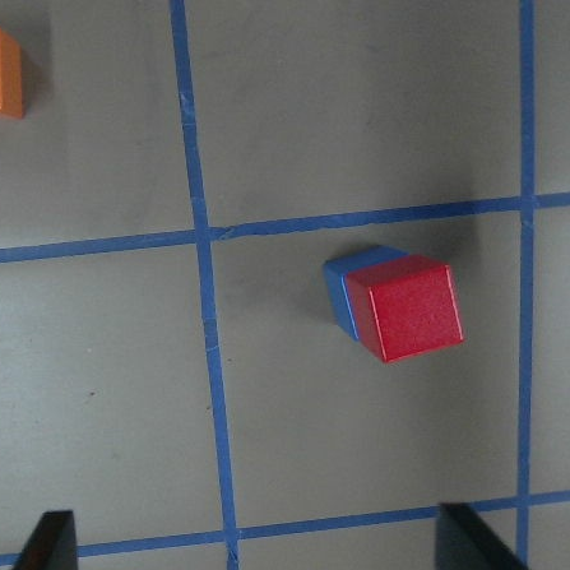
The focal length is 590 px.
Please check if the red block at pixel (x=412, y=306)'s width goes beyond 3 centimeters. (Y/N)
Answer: Y
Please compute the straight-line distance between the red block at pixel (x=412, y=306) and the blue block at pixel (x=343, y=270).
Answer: Estimated: 6.3 centimeters.
